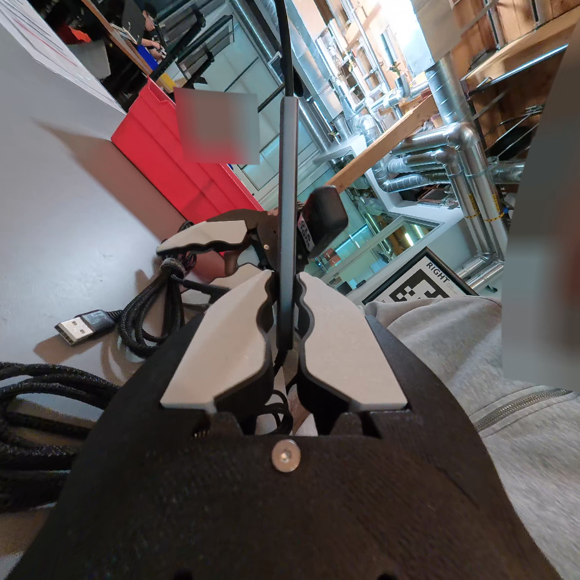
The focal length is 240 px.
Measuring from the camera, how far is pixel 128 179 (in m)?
0.32

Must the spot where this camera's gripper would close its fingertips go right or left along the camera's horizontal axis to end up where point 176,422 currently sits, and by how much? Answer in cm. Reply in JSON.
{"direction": "left", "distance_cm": 2.6}

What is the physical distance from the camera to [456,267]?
314.3cm

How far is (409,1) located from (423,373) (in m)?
2.98

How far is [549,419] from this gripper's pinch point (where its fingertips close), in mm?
282

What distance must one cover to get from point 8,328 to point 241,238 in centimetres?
18.1

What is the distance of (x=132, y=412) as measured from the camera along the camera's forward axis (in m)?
0.06

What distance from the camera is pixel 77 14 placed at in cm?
179.8

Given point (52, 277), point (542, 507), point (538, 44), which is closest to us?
point (52, 277)

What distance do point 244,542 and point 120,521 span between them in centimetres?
2.2

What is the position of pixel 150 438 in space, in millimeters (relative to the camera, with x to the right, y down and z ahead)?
(-32, 34, 56)

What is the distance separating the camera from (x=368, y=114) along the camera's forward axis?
3.58 m

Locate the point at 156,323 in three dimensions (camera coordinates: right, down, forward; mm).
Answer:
(-104, 26, 190)

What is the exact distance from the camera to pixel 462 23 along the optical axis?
7.748 ft

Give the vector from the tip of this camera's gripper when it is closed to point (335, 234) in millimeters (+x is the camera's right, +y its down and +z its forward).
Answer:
(45, -44, 89)

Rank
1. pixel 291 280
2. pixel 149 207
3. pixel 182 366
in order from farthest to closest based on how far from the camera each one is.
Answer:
pixel 149 207 > pixel 291 280 > pixel 182 366

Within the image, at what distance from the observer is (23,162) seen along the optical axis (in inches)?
7.29

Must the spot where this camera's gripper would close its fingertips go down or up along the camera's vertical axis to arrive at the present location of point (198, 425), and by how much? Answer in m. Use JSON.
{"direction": "down", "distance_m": 0.043}

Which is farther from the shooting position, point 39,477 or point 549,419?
point 549,419

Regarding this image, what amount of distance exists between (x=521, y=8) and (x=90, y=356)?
3.65 metres

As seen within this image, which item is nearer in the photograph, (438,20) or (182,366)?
(182,366)

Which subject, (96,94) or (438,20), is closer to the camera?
(96,94)

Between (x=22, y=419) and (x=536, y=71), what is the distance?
3.75 m

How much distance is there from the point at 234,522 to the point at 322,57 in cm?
515.2

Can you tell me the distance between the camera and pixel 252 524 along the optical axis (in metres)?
0.04

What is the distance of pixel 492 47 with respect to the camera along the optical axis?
7.847 feet

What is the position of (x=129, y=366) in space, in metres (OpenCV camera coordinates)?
(-0.097, 0.046, 0.147)
